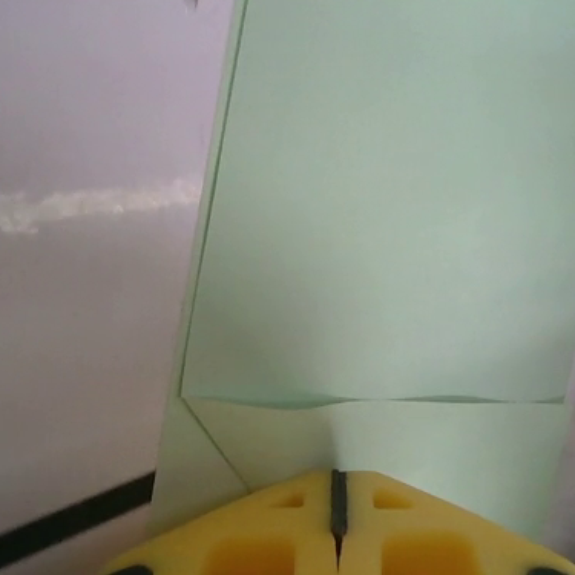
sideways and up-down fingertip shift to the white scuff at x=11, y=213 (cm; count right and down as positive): -3, -5
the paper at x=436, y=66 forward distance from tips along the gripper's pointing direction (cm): 3
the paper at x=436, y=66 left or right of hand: right
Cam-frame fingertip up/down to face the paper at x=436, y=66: up
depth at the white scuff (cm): 6
